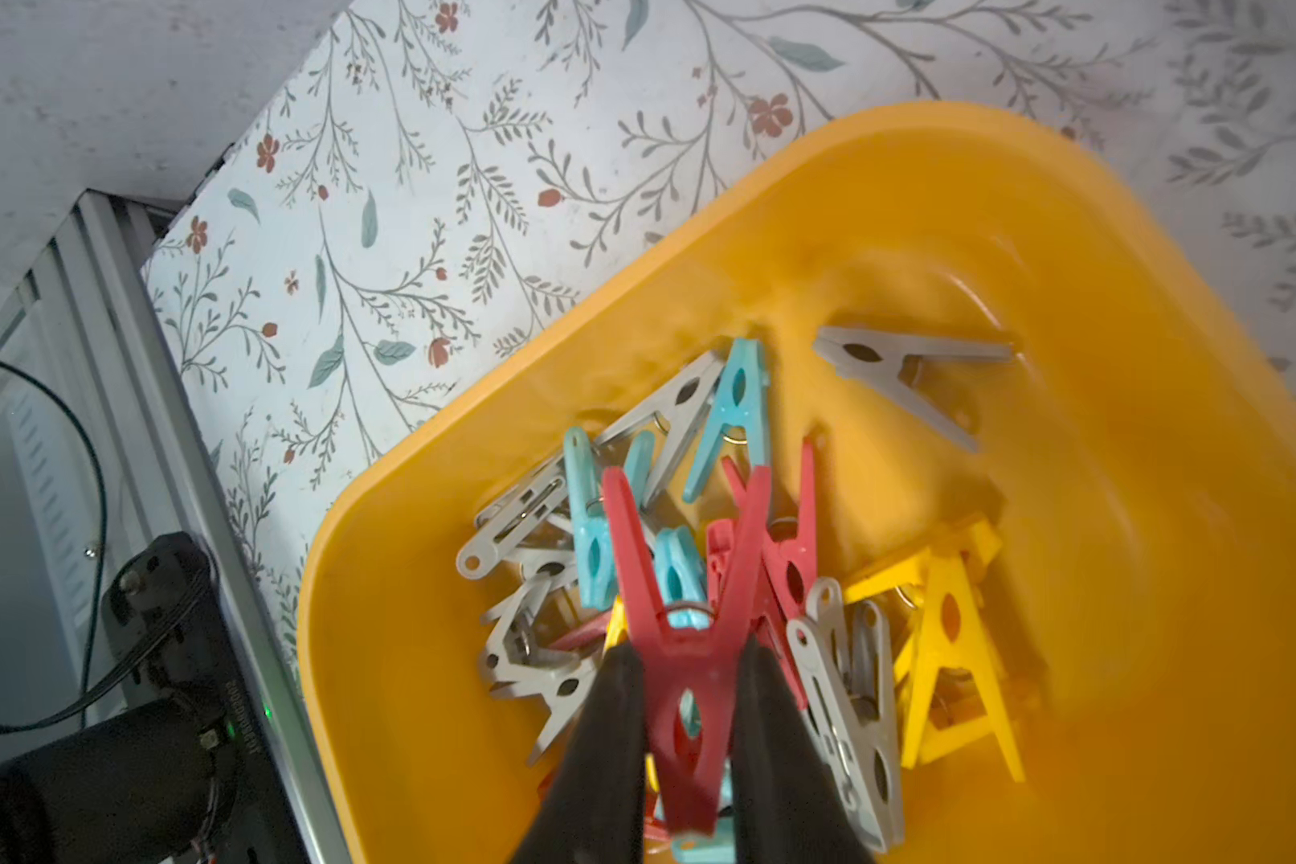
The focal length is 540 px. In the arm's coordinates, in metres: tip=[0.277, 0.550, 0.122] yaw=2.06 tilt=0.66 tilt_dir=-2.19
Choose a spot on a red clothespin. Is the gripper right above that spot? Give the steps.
Red clothespin: at (687, 653)
Going straight down, the gripper lands at: (690, 682)
Error right in the image ≈ 0.002 m
Error up in the image ≈ 0.007 m
Image right, in the arm's axes = (cos(yaw), sin(yaw)) = (cos(2.06), sin(2.06)) = (-0.470, 0.883)
Image up, in the arm's axes = (-sin(yaw), cos(yaw)) = (-0.883, -0.470)
Move = error right × image right + error up × image up = 0.002 × (-0.470, 0.883) + 0.007 × (-0.883, -0.470) = (-0.007, -0.002) m
New position = tip + move = (0.277, 0.550) + (-0.007, -0.002) = (0.270, 0.548) m
Distance to move = √((-0.007)² + (-0.002)²) = 0.007 m
Lined up (within 0.02 m)? 0.007 < 0.02, so yes
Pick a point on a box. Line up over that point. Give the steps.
Box: at (1175, 485)
Going straight down, the gripper lands at: (690, 682)
Error right in the image ≈ 0.105 m
Error up in the image ≈ 0.029 m
Image right, in the arm's axes = (cos(yaw), sin(yaw)) = (cos(2.06), sin(2.06)) = (-0.470, 0.883)
Image up, in the arm's axes = (-sin(yaw), cos(yaw)) = (-0.883, -0.470)
Move = error right × image right + error up × image up = 0.105 × (-0.470, 0.883) + 0.029 × (-0.883, -0.470) = (-0.075, 0.079) m
New position = tip + move = (0.277, 0.550) + (-0.075, 0.079) = (0.202, 0.629) m
Distance to move = √((-0.075)² + 0.079²) = 0.109 m
Lined up before moving (within 0.02 m)? 0.109 ≥ 0.02, so no
